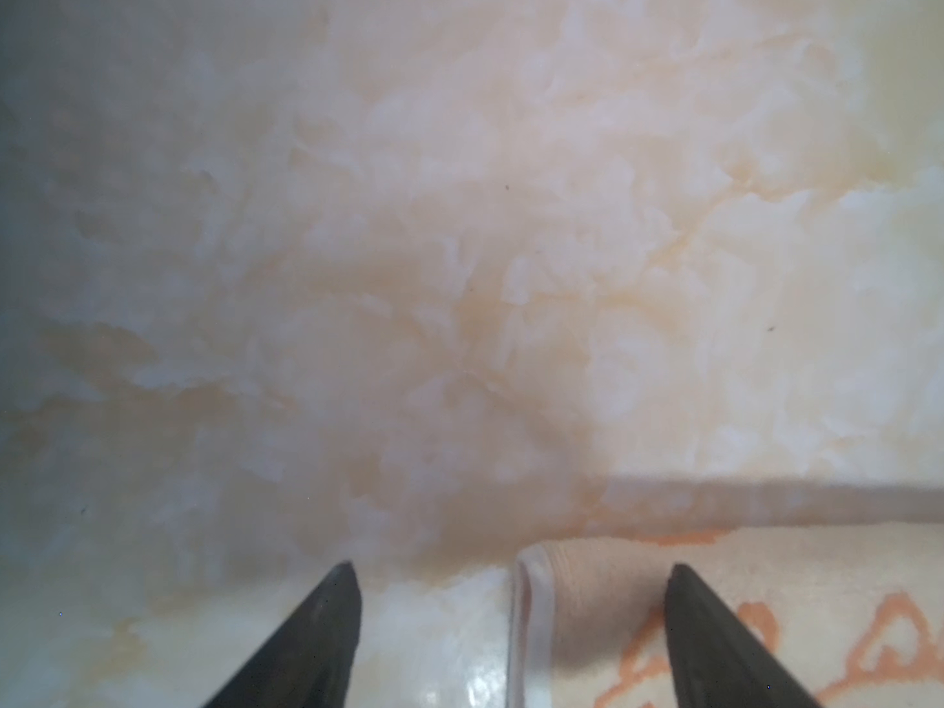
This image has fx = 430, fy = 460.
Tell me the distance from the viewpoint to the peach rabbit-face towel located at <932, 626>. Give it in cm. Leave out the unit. 11.1
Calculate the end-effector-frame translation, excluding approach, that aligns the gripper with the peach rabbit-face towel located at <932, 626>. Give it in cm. 10.9 to the right, 2.4 down
